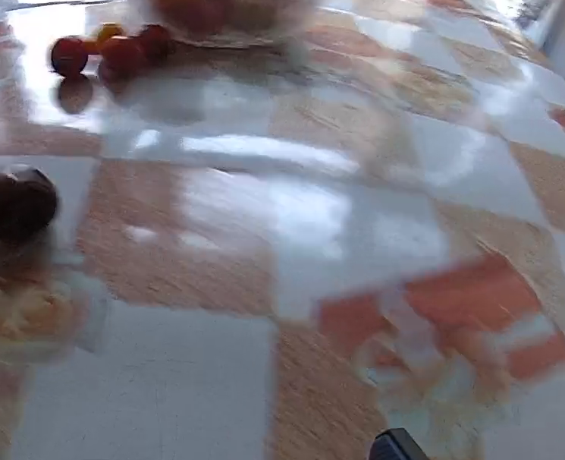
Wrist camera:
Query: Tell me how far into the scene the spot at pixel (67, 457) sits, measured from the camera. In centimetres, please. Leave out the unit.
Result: 9.6
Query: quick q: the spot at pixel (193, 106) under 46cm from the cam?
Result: Yes
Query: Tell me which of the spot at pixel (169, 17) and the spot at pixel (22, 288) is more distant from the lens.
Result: spot at pixel (169, 17)
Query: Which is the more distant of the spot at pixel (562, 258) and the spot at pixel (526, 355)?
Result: spot at pixel (562, 258)
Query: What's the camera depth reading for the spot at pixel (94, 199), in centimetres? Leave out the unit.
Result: 15.4
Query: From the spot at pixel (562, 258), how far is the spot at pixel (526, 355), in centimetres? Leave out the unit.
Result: 6.4
